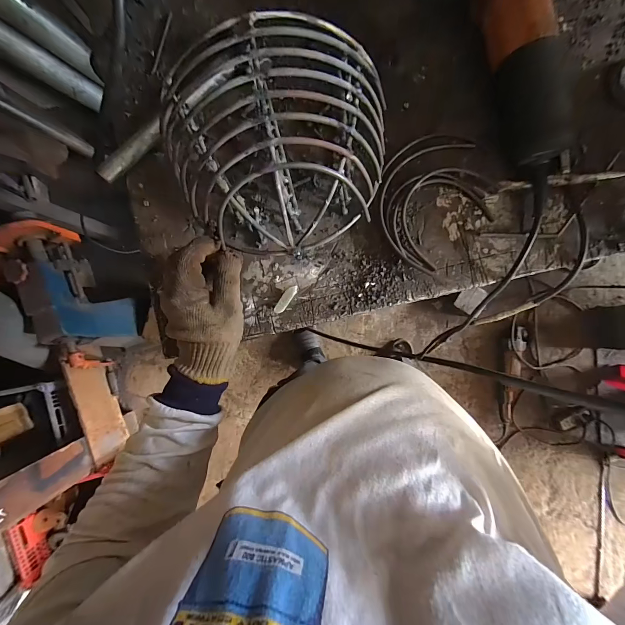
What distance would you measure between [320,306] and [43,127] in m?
1.031

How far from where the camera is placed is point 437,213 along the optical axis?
0.393 m

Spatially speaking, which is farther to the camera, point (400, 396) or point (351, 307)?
point (351, 307)

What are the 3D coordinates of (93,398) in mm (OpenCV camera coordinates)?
(-784, 308, 1126)

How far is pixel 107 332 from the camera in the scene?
1064mm

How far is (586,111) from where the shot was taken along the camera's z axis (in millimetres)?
379

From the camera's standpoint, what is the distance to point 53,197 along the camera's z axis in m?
1.008

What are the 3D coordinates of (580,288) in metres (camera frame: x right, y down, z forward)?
(0.979, -0.086, 1.187)

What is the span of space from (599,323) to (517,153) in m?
1.090

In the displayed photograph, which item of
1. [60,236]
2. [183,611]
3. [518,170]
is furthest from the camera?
[60,236]

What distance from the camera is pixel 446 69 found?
39.4 cm

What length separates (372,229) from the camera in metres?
0.394

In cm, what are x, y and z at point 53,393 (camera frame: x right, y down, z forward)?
(-89.6, 28.0, 108.7)

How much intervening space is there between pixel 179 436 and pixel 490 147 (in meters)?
0.469

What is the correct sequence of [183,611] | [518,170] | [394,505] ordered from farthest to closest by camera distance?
[518,170]
[394,505]
[183,611]

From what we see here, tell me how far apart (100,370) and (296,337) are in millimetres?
726

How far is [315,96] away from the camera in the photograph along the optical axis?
28.1 centimetres

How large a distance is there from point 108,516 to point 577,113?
0.649m

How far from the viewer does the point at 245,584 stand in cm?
15.6

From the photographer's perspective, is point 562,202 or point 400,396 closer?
point 400,396

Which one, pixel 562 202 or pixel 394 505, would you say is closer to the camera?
pixel 394 505

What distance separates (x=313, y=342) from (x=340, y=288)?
83.8cm

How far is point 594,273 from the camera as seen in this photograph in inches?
46.21
